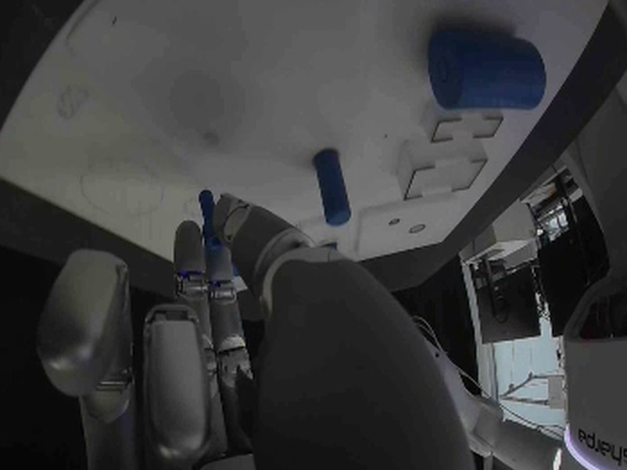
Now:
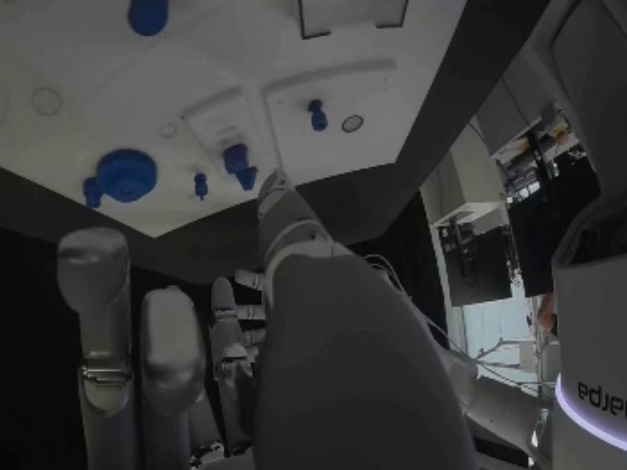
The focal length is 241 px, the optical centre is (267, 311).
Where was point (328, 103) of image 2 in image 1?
[404, 219]
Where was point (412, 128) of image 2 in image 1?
[460, 222]
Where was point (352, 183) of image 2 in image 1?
[405, 257]
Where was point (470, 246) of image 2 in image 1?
[500, 284]
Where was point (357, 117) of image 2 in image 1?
[421, 225]
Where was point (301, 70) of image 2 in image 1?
[391, 202]
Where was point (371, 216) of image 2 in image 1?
[415, 274]
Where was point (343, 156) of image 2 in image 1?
[404, 244]
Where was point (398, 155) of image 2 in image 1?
[446, 237]
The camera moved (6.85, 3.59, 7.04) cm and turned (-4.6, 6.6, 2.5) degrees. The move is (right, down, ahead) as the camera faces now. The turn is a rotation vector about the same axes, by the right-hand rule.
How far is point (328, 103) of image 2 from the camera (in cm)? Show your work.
Match in image 1: (404, 219)
Lens distortion: too large to triangulate
Estimated depth ≈ 17.4 cm
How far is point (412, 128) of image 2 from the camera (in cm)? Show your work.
Match in image 1: (460, 222)
Lens distortion: too large to triangulate
Estimated depth ≈ 22.3 cm
